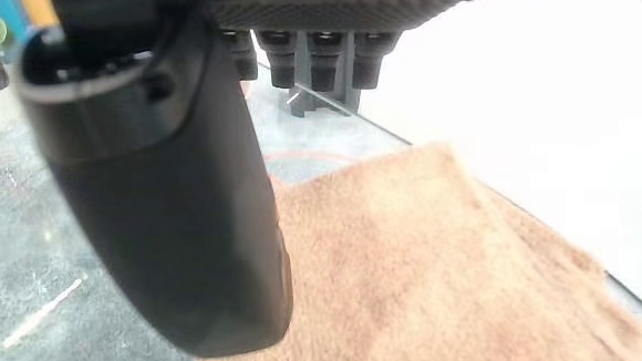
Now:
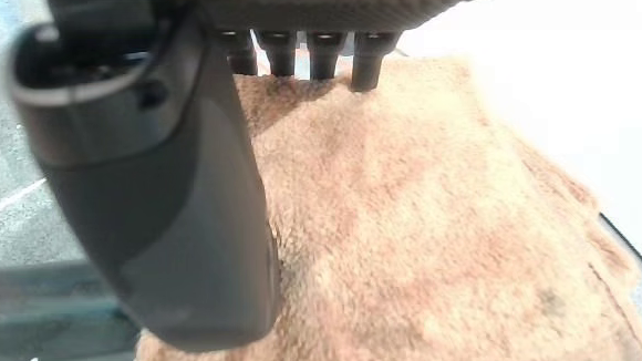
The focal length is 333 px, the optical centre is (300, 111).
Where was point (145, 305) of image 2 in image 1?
on the gripper
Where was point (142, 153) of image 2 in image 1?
on the gripper
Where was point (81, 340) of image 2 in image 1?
out of view
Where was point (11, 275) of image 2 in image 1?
out of view
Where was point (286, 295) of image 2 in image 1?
out of view
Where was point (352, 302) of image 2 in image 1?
out of view
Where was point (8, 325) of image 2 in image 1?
out of view
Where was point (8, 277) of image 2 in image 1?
out of view
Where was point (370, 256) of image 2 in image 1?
out of view
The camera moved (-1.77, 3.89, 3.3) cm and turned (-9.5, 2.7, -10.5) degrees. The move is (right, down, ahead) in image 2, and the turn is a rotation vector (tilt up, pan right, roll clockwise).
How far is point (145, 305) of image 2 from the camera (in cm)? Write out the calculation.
Same point in image 1: it moves with the camera, so can't triangulate
Estimated depth: about 6.9 cm
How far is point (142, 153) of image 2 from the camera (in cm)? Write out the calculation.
Same point in image 1: it moves with the camera, so can't triangulate
Estimated depth: about 5.2 cm
